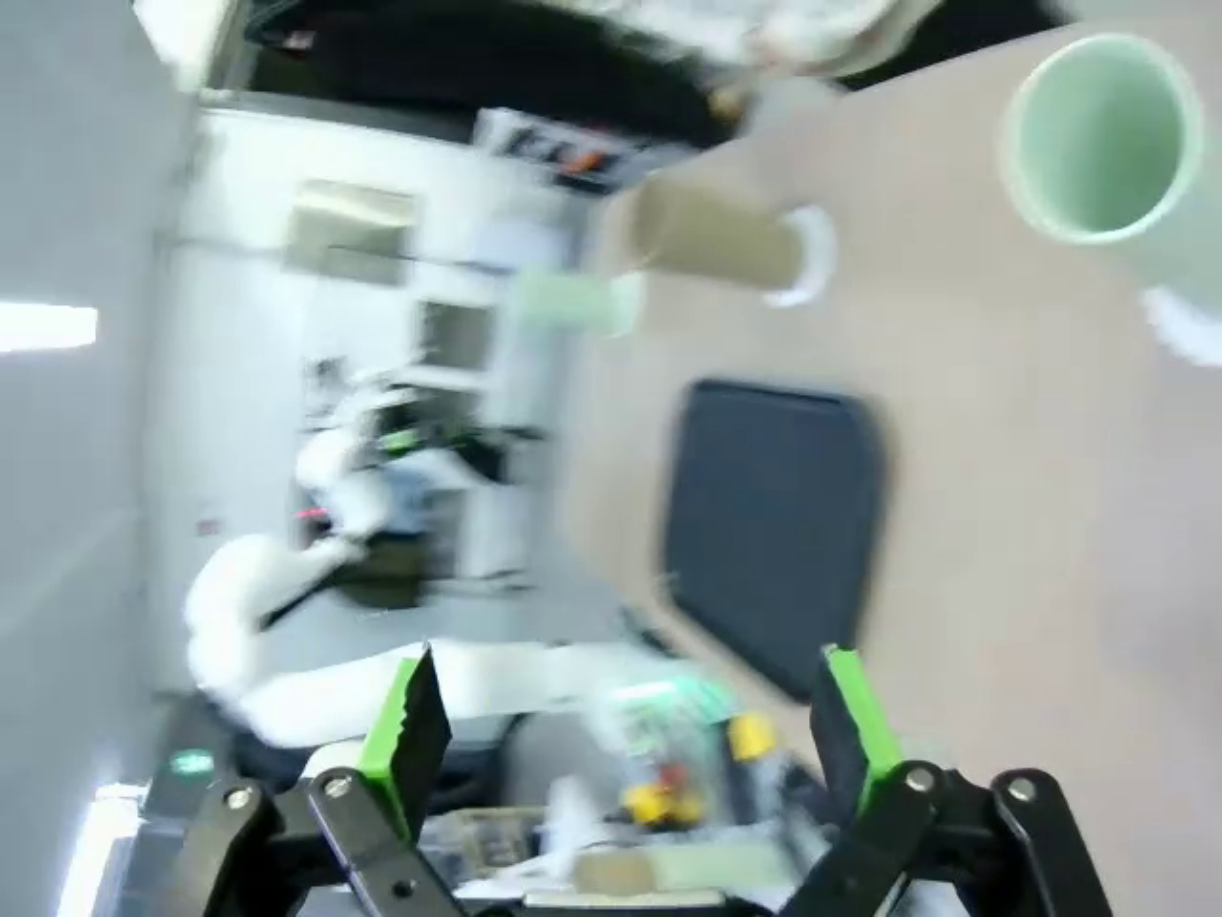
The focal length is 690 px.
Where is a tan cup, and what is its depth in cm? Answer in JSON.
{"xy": [684, 230], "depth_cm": 53.0}
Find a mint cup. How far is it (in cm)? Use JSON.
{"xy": [1110, 151], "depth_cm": 22.9}
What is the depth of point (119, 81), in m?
2.119
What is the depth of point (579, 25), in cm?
197.8
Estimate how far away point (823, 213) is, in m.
0.581
